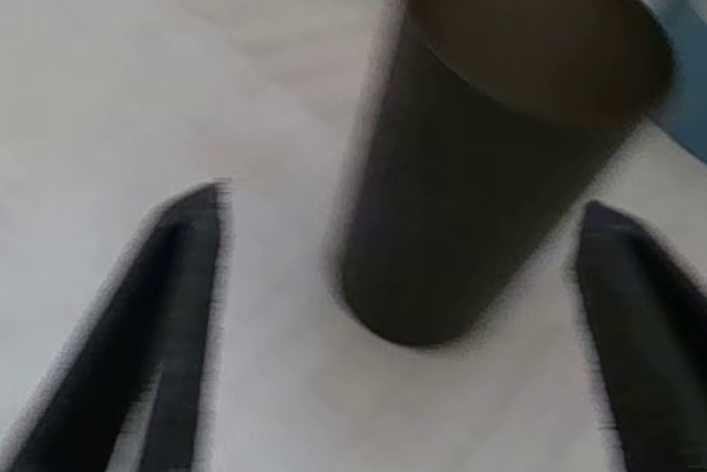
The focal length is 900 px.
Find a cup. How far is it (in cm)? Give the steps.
Position in the image: (480, 142)
Opposite edges: (386, 67), (563, 214)
Span in the image = sqrt((563 - 386)**2 + (214 - 67)**2) = 230 px
Physical span ~ 6.3 cm
Distance = focal length * physical span / span in the image = 900 * 6.3 / 230 = 24.7 cm
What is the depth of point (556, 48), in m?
0.28
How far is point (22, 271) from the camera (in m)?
0.30
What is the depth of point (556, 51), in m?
0.28
